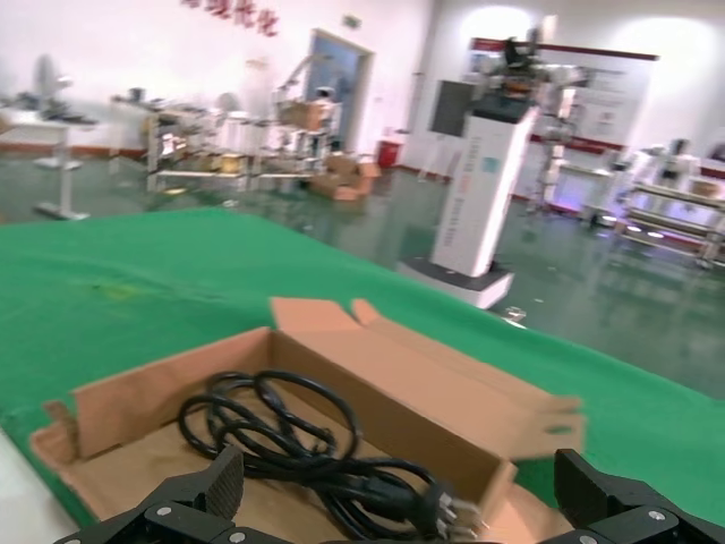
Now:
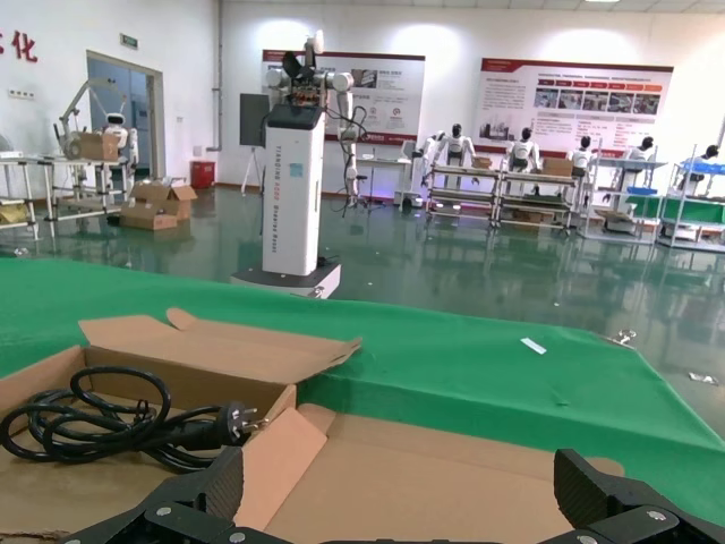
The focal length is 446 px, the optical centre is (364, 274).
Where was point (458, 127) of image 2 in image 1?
[683, 143]
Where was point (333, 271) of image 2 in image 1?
[504, 279]
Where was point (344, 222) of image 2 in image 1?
[518, 227]
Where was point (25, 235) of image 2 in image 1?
[232, 185]
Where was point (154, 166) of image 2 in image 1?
[347, 140]
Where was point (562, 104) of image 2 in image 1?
out of view
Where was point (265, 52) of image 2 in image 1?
[475, 40]
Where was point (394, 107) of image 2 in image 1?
[605, 111]
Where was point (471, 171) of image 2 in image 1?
[687, 197]
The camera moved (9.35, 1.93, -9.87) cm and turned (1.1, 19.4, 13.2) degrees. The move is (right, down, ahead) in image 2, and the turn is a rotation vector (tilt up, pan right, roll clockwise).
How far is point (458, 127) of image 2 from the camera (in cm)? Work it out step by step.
Match in image 1: (683, 143)
Lens distortion: small
Without the rotation = (683, 143) rotated by (-1.1, -19.4, -13.2) degrees = (464, 127)
Disparity in x = 464 - 458 = 6 px, too small to triangulate
Depth ≈ 597.5 cm
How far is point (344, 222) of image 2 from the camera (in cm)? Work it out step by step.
Match in image 1: (518, 227)
Lens distortion: small
Without the rotation = (518, 227) rotated by (-1.1, -19.4, -13.2) degrees = (350, 223)
Disparity in x = 350 - 344 = 6 px, too small to triangulate
Depth ≈ 533.1 cm
